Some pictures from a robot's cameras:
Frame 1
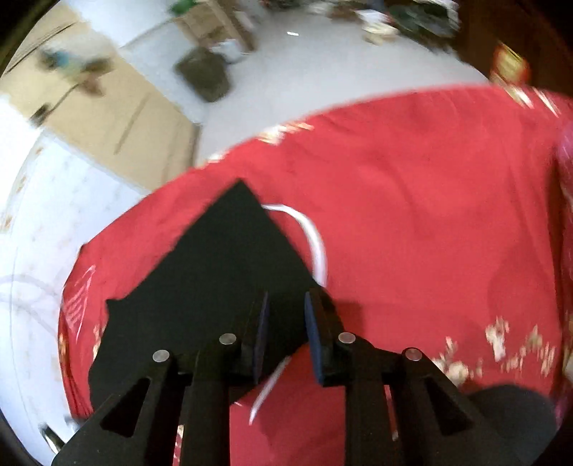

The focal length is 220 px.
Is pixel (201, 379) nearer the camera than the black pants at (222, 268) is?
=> Yes
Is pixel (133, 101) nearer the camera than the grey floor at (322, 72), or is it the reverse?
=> Pixel (133, 101)
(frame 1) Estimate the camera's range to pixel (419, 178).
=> About 0.19m
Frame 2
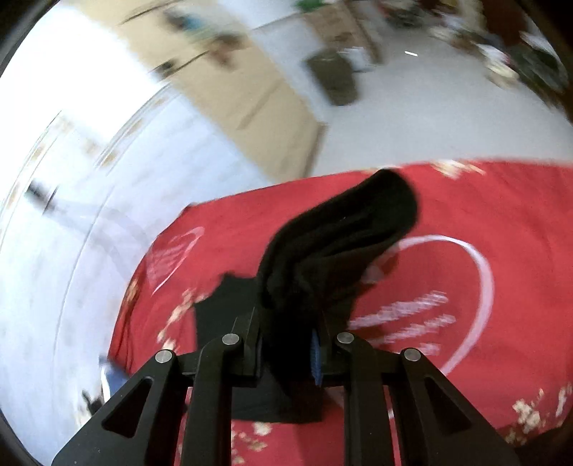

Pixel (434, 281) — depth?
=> About 0.20m
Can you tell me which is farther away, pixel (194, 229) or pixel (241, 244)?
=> Pixel (194, 229)
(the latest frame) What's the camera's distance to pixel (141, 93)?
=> About 0.54m
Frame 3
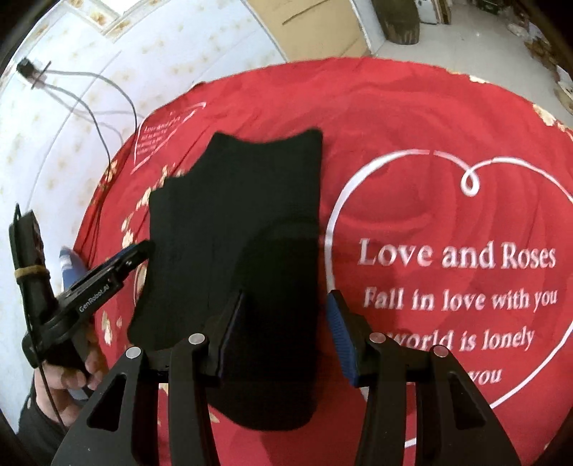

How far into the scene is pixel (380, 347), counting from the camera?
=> About 0.07m
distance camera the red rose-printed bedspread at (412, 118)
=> About 0.14m
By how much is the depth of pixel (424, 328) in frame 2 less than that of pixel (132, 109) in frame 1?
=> 0.67m
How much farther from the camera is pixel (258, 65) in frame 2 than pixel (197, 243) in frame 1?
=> 0.76m
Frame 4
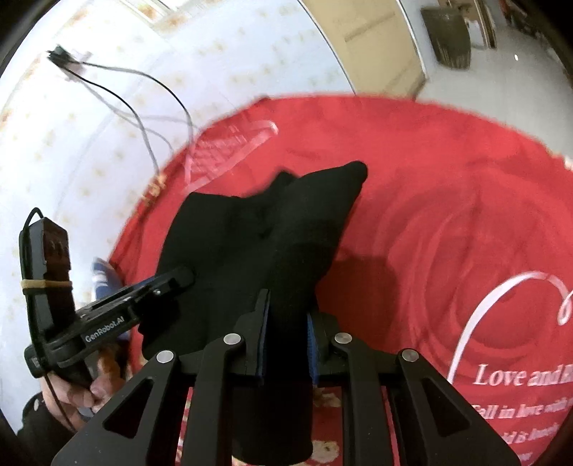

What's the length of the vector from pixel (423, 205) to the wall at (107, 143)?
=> About 0.58m
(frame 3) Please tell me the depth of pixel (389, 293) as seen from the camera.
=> About 0.11m
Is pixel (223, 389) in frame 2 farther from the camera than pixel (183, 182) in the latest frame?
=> No
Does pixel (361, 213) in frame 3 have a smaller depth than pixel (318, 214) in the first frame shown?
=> Yes
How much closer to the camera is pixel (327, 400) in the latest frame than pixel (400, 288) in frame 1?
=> 0.04m
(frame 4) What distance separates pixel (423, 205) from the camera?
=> About 0.15m
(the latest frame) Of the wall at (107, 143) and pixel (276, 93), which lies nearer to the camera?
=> The wall at (107, 143)
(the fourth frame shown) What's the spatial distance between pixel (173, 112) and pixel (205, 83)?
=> About 0.11m
